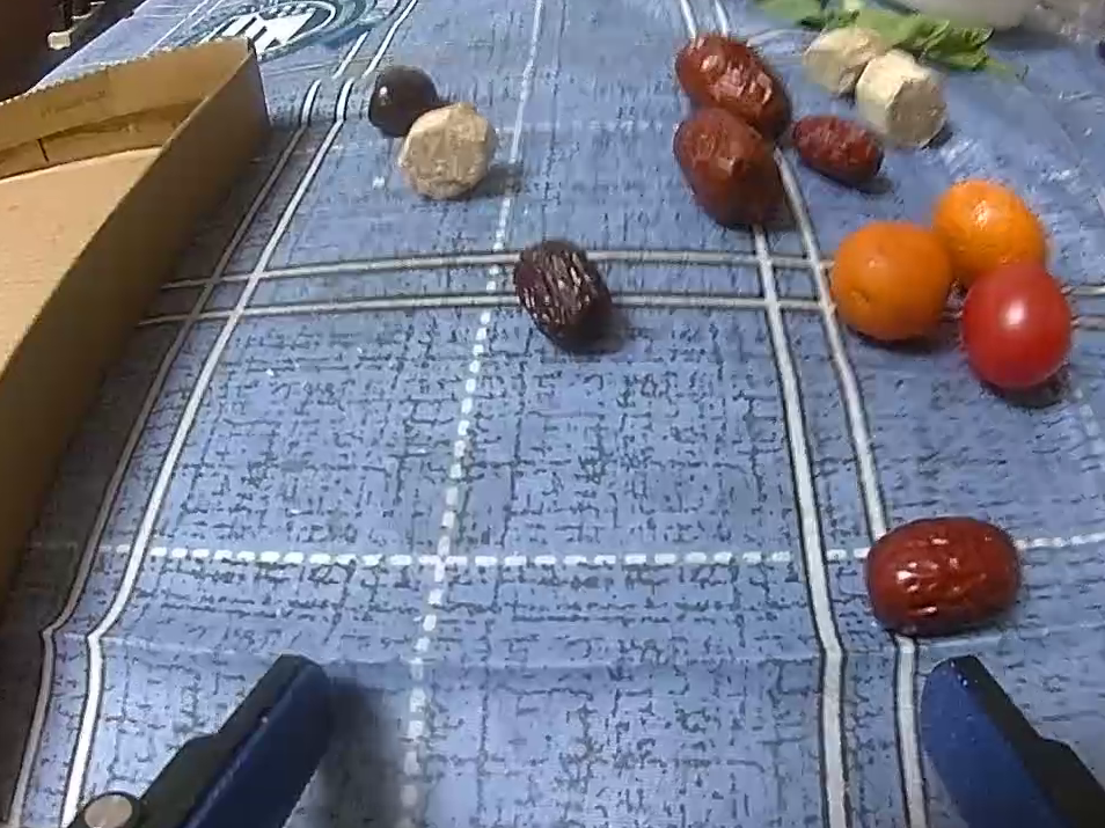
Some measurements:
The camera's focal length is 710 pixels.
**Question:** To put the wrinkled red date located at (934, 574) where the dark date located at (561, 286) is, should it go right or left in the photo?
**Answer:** Left.

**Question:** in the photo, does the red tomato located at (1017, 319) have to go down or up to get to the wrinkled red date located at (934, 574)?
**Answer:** Down.

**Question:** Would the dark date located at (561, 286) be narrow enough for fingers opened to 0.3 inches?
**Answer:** No.

